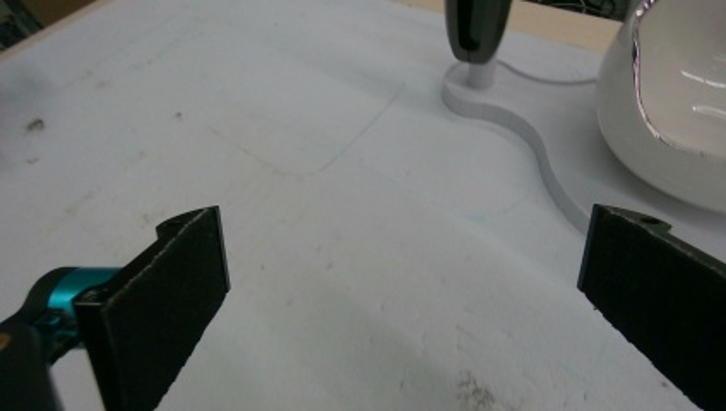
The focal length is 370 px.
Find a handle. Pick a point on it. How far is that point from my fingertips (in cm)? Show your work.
Where the fingertips would meet: at (391, 226), depth ≈ 11.2 cm
Handle: at (475, 29), depth ≈ 22.7 cm
Forward = object depth - fingertip depth = 22.7 - 11.2 = 11.5 cm
Right of the fingertips ≈ 6.0 cm
Down from the fingertips ≈ -11.4 cm
Total distance = √(forward² + right² + down²) = √(11.5² + 6.0² + (-11.4)²) = 17.3 cm
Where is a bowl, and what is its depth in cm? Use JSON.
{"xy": [672, 110], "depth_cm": 22.4}
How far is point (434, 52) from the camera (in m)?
0.347
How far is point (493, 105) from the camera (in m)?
0.279
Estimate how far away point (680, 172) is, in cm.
18.0
